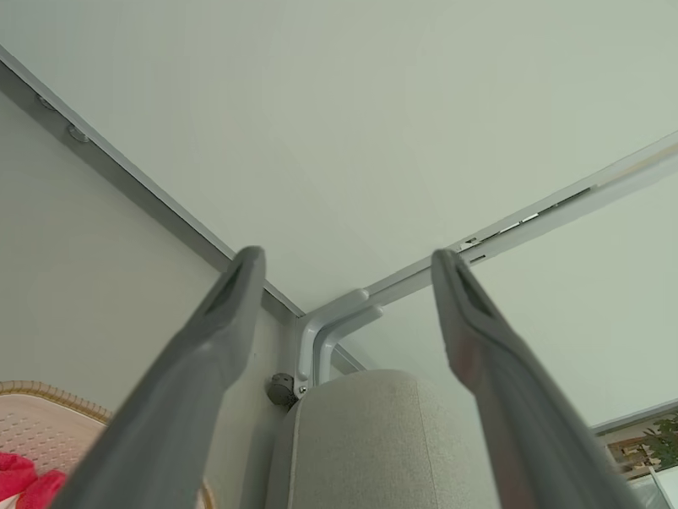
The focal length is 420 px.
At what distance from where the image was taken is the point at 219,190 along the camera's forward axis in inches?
29.10

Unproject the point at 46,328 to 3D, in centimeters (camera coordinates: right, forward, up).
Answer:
(-38.4, 53.9, -9.8)

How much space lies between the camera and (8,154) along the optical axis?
59.0 cm

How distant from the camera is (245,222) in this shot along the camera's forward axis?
2.586ft

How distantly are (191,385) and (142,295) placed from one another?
2.264 feet

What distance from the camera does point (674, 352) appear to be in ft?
3.624

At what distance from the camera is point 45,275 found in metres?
0.566

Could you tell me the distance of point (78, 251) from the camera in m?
0.626

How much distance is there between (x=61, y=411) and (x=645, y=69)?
2.900ft

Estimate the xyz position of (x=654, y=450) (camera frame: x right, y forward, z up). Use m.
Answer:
(2.923, 3.803, -1.813)

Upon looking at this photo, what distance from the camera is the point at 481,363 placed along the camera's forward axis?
76 mm

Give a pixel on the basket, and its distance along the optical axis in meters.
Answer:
(15, 389), 0.347 meters

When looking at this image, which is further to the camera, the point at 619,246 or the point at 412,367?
the point at 412,367

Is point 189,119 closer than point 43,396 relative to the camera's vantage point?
No

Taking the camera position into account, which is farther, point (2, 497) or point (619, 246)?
point (619, 246)

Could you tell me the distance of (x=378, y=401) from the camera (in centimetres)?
65.7

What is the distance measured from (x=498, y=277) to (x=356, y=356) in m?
0.405

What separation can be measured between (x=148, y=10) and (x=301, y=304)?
0.626 m

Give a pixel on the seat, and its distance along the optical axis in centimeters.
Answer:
[369, 455], 59.3 centimeters
